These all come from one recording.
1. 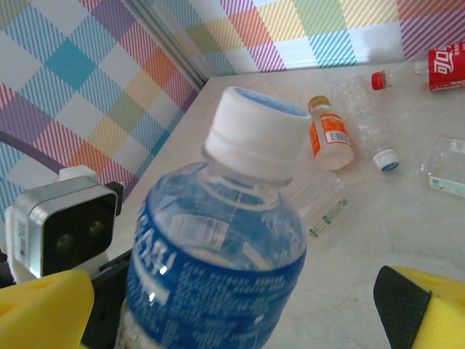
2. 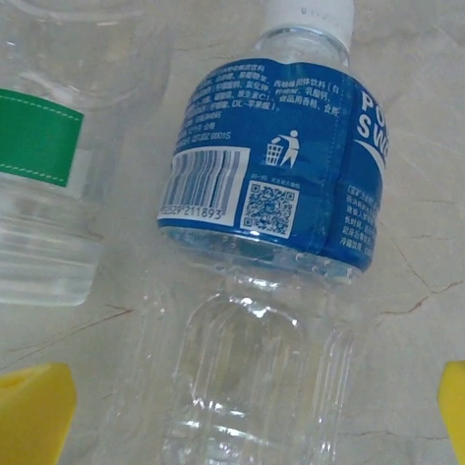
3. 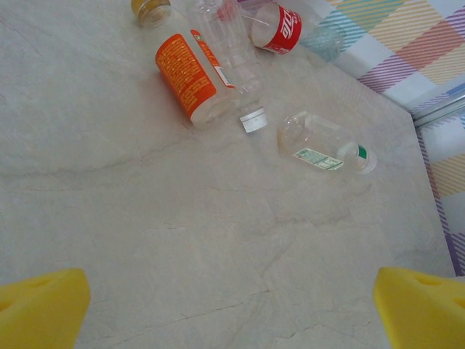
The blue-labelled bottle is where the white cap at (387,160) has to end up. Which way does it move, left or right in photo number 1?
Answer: Left.
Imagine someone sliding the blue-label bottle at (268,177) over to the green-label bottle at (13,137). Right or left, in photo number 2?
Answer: Left.
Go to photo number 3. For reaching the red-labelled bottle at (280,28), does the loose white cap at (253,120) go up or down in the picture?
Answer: Up.
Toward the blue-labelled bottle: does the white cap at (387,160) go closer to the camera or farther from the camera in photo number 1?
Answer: Closer.
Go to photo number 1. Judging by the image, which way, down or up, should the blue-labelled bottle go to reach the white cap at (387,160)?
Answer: Up.
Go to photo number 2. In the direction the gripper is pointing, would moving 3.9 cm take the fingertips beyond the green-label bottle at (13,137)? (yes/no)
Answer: Yes.
